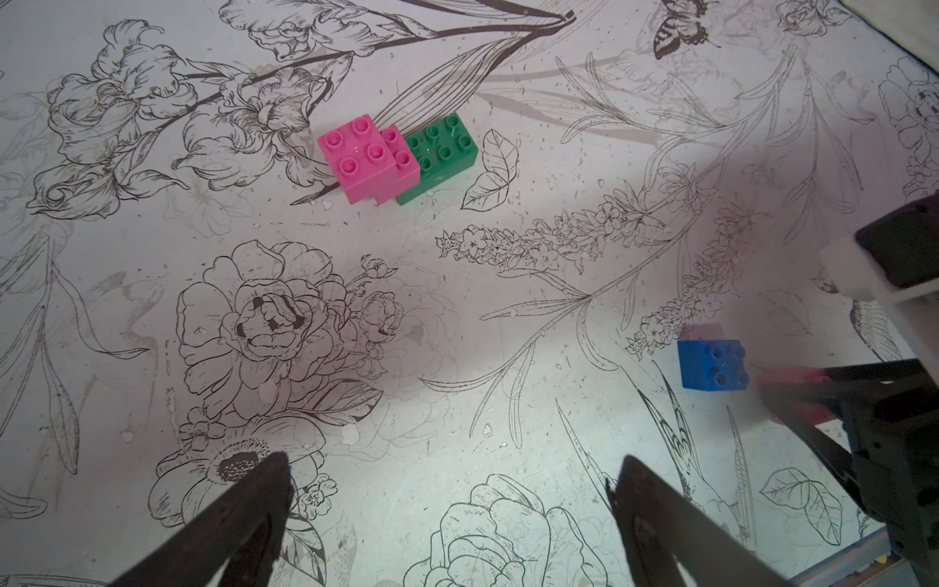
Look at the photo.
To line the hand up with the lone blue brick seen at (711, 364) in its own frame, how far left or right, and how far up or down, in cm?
Right by 17.3 cm, then down by 5.5 cm
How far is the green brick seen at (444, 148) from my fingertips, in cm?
18.7 cm
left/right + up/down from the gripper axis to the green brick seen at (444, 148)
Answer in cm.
Left by 0.6 cm, then up by 6.6 cm
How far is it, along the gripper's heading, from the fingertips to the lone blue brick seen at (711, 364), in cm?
11.3 cm
